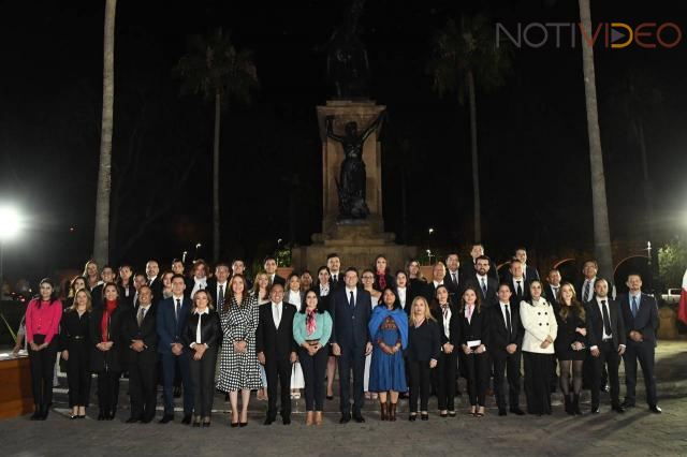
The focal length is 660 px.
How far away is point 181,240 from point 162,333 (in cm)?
3181

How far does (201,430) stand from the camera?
775cm

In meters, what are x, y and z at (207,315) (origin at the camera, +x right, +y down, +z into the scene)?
(-1.67, 1.07, 8.15)

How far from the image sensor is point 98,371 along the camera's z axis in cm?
845

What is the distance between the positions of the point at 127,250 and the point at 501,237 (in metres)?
20.5

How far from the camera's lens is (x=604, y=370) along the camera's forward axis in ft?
32.4

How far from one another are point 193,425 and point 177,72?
23981mm

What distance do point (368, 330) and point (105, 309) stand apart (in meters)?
3.43

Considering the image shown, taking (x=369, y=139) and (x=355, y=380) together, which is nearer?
(x=355, y=380)

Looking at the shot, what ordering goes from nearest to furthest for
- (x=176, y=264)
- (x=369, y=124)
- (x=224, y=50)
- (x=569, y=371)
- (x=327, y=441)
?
(x=327, y=441), (x=569, y=371), (x=176, y=264), (x=369, y=124), (x=224, y=50)

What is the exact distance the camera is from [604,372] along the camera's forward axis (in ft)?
32.5

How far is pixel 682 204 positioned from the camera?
34.5m

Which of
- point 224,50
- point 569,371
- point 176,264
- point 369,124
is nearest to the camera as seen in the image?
point 569,371

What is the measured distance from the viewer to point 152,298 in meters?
8.85

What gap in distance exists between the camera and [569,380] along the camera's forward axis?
8656 millimetres

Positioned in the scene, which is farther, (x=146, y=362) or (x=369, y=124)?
(x=369, y=124)

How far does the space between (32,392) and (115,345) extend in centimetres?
137

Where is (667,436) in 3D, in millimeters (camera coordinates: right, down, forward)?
(3545, 2275, 7273)

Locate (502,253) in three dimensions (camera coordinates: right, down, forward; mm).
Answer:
(7416, 1174, 30891)

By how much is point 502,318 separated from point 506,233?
3004 cm

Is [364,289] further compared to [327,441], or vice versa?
[364,289]

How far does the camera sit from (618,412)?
852 cm

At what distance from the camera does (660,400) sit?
9.47m
